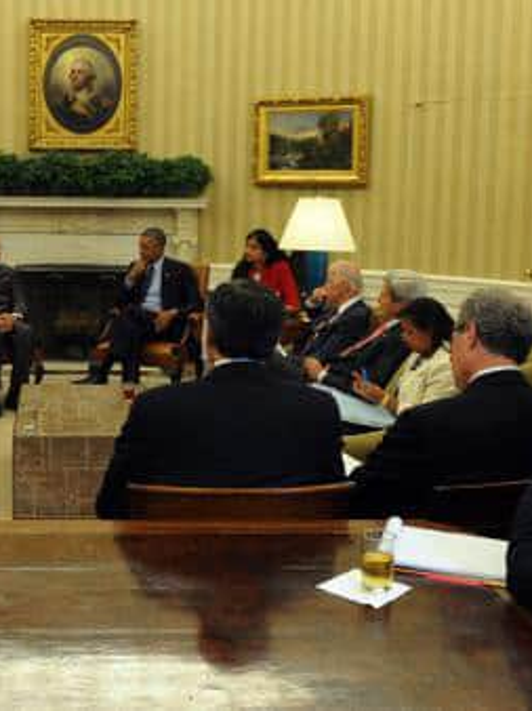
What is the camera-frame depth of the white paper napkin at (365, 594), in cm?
235.9
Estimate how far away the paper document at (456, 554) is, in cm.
257.0
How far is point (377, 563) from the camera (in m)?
2.352
